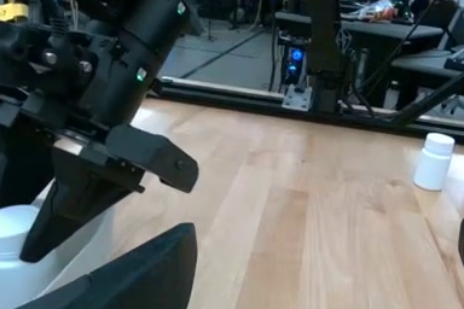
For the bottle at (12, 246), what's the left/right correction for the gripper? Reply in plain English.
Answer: Approximately 0.177 meters to the left.
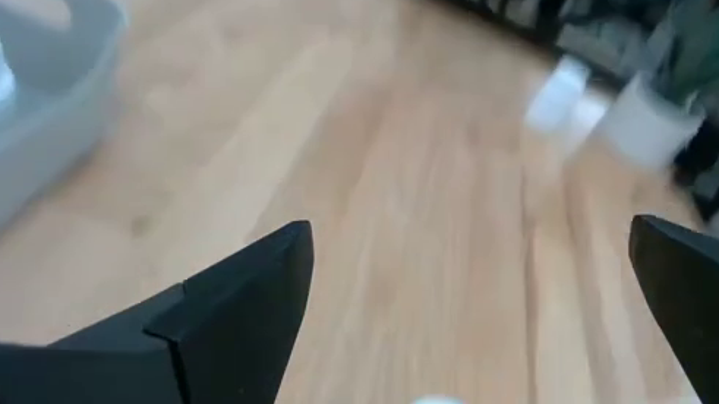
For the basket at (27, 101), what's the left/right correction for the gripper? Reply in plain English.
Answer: Approximately 0.246 meters to the left.
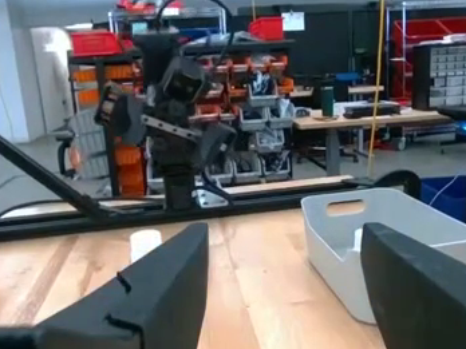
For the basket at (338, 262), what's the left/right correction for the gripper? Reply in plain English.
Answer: Approximately 0.100 meters to the right.
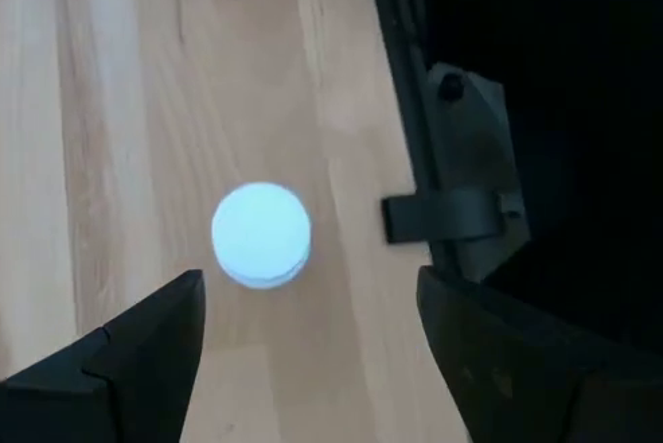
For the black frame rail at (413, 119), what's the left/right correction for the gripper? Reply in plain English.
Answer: Approximately 0.069 meters to the right.
